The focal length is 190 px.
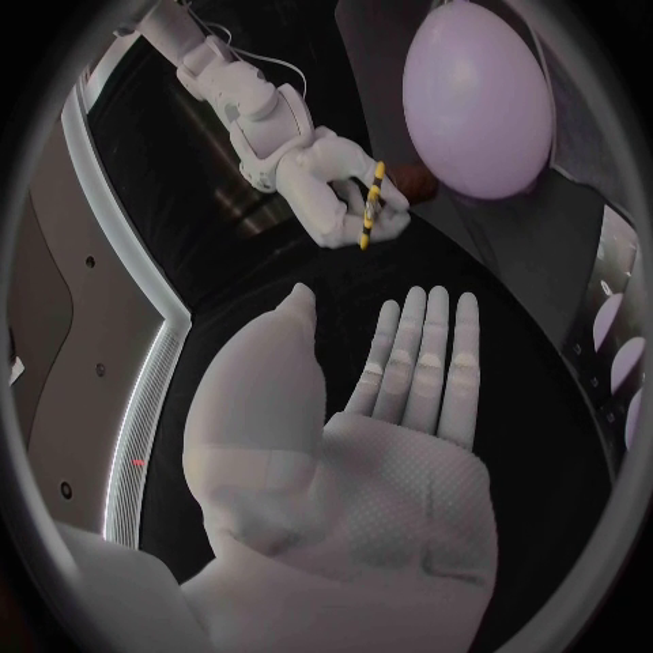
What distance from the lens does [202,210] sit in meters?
1.021

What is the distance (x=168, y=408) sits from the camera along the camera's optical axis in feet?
3.047

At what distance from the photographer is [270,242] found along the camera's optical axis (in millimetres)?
1291

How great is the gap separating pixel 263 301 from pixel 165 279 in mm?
1000

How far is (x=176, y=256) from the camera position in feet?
3.793

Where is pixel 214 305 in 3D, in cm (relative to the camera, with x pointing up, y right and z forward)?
(15.1, -100.1, 143.1)

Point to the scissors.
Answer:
(370, 204)

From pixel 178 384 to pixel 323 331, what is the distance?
110.8 cm

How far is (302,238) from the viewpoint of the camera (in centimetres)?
132.0

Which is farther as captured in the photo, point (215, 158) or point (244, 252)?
point (244, 252)

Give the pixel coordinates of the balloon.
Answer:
[478,95]

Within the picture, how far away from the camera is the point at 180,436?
0.757m

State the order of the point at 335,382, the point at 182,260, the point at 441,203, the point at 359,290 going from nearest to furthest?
1. the point at 441,203
2. the point at 335,382
3. the point at 359,290
4. the point at 182,260

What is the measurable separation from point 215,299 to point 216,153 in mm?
946

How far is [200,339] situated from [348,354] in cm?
120.2

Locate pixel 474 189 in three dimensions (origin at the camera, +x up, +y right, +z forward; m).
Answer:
(0.110, 0.145, 0.131)

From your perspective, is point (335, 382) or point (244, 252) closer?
point (335, 382)

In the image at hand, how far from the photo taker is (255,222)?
1.178 m

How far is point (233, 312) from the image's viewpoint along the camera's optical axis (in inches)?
48.56
